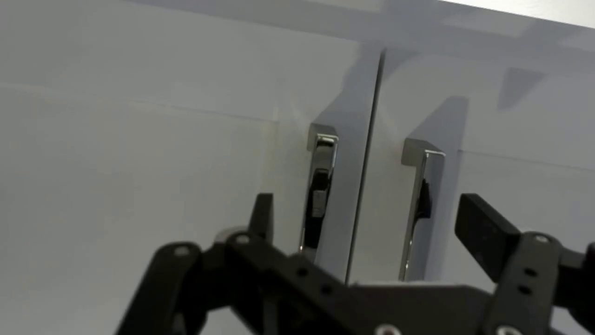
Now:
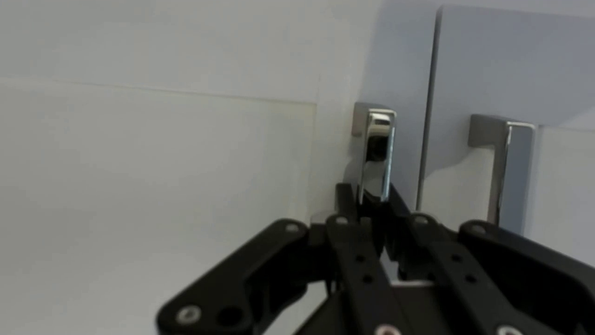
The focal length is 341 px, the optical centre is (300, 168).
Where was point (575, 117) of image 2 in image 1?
[487, 144]
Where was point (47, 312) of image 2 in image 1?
[37, 285]
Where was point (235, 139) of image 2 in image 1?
[208, 146]
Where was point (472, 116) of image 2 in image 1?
[406, 139]
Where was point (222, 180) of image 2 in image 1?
[196, 180]
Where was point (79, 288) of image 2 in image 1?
[66, 265]
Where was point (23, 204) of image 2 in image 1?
[19, 191]
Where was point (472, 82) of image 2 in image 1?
[408, 110]
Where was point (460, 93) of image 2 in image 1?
[397, 119]
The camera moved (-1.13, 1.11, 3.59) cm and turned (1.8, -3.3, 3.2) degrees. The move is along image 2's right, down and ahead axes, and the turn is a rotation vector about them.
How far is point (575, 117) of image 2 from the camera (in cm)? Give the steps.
In image 1: (487, 144)
Lens distortion: small
Corrected for the turn = (487, 144) rotated by (-1.8, 3.3, -3.2) degrees = (512, 143)
Parallax in x = 512 − 575 = -63 px
Pixels from centre = 512 − 300 = 212 px
Depth = (focal length × move right − pixels from centre × move ahead) / parallax = (341 × (-1.13) − 212 × 3.59) / (-63) = (-385.33 − 761.08) / (-63) = -1146.41 / (-63) = 18.2 cm
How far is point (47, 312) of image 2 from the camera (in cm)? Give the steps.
In image 1: (37, 285)
Lens distortion: small
Corrected for the turn = (37, 285) rotated by (-1.8, 3.3, -3.2) degrees = (71, 306)
Parallax in x = 71 − 47 = 24 px
Pixels from centre = 71 − 300 = -229 px
Depth = (focal length × move right − pixels from centre × move ahead) / parallax = (341 × (-1.13) − (-229) × 3.59) / 24 = (-385.33 − (-822.11)) / 24 = 436.78 / 24 = 18.2 cm
